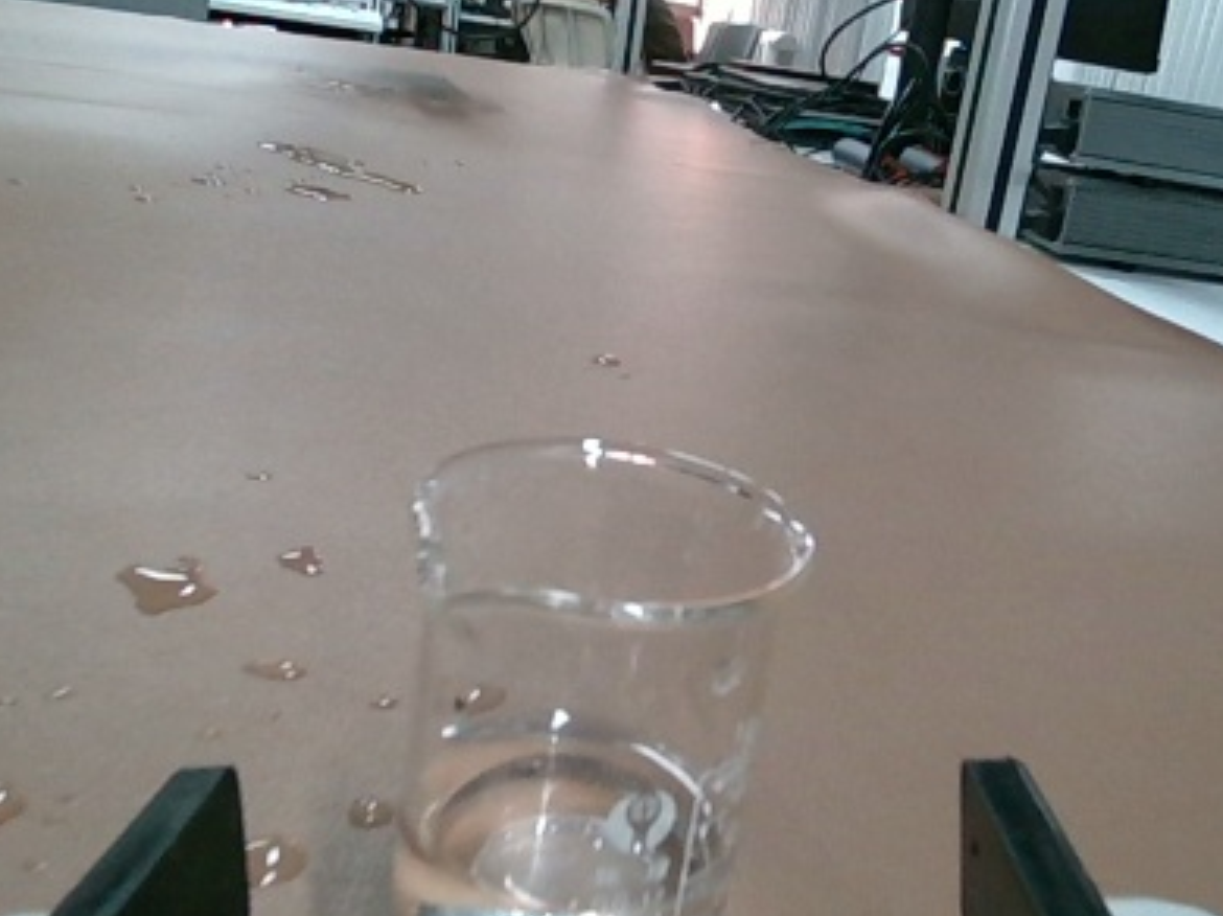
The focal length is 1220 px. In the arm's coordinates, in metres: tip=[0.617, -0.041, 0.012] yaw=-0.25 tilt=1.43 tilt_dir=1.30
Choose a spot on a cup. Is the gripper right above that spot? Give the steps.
Cup: pixel (544, 798)
Where the gripper would land: (607, 776)
Offset right in the picture: about -0.008 m
Offset up in the picture: about -0.009 m
Picture right, in the arm's axes = (cos(yaw), sin(yaw)) = (cos(-0.25), sin(-0.25)) = (0.969, -0.247)
Picture up, in the arm's axes = (-sin(yaw), cos(yaw)) = (0.247, 0.969)
Move = offset right * picture right + offset up * picture up = -0.008 * (0.969, -0.247) + (-0.009) * (0.247, 0.969) = (-0.010, -0.007) m
Goal = tip + move = (0.617, -0.041) + (-0.010, -0.007) = (0.607, -0.048) m
Length of the move = sqrt((-0.010)^2 + (-0.007)^2) = 0.012 m
Lined up (within 0.02 m)? 0.012 < 0.02, so yes
